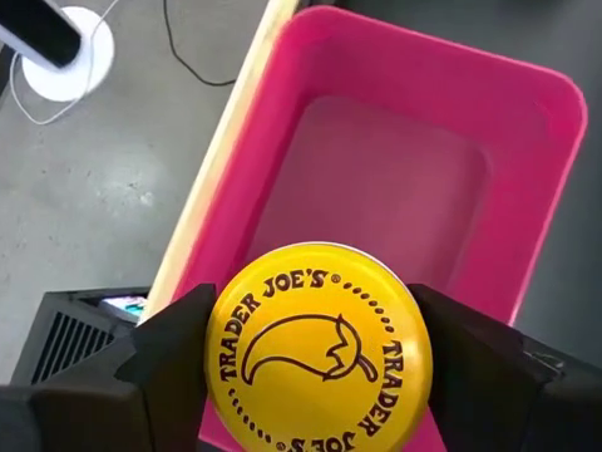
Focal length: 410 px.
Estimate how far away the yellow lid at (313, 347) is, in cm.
8.2
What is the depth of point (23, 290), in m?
1.172
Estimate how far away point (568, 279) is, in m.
0.206
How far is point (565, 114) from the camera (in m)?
0.159
